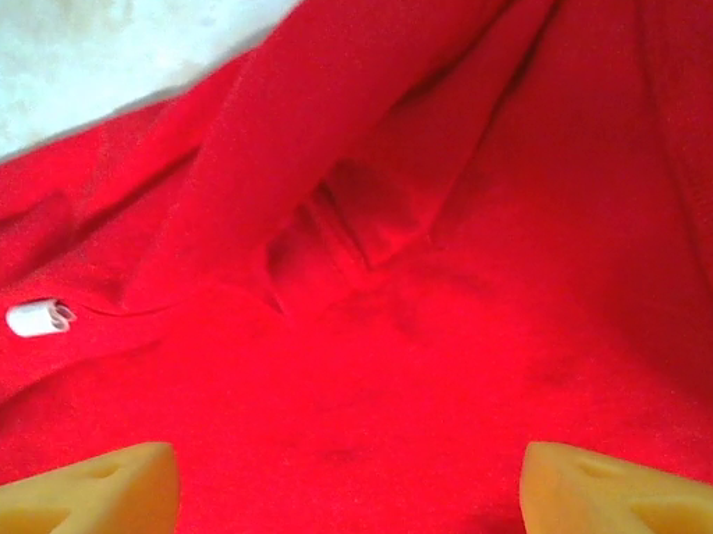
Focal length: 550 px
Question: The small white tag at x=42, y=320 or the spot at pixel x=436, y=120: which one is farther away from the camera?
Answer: The small white tag at x=42, y=320

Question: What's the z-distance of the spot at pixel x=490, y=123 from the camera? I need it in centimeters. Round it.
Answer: 15 cm

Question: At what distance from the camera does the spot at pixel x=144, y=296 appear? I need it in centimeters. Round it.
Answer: 16 cm

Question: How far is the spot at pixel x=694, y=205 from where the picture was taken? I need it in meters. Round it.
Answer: 0.13 m

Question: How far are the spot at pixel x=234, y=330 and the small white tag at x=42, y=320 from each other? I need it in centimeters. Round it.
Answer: 6 cm

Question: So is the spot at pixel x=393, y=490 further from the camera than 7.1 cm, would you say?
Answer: Yes

